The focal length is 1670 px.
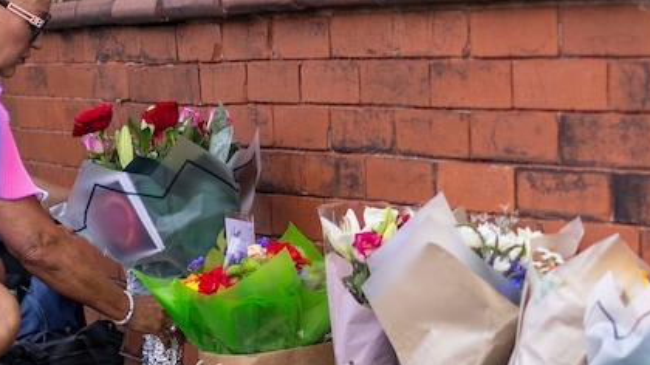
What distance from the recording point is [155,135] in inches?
181

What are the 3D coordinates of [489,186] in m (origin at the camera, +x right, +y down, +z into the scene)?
(0.38, 0.01, 3.87)

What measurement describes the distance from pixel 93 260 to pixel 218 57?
0.72 m

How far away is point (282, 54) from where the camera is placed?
14.8ft

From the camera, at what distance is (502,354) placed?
3.46 metres

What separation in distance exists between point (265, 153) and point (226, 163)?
183 millimetres

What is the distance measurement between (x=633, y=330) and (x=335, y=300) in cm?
104

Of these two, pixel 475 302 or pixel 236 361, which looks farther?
pixel 236 361

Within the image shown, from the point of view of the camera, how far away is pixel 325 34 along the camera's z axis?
4.32 metres

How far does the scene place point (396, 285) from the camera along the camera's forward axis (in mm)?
3475

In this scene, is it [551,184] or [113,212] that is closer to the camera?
[551,184]

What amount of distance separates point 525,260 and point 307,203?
1.14m

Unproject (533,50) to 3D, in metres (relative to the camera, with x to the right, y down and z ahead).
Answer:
(0.45, -0.29, 3.71)

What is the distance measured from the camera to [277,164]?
15.1 ft

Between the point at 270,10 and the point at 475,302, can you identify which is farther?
the point at 270,10

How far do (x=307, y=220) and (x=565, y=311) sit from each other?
142 cm

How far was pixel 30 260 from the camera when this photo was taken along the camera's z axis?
417 centimetres

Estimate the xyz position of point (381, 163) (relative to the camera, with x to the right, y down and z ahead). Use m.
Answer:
(0.14, -0.05, 4.21)

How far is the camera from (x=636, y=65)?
11.4ft

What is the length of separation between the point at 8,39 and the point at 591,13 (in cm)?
158

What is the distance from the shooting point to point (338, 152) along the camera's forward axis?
4.36 m
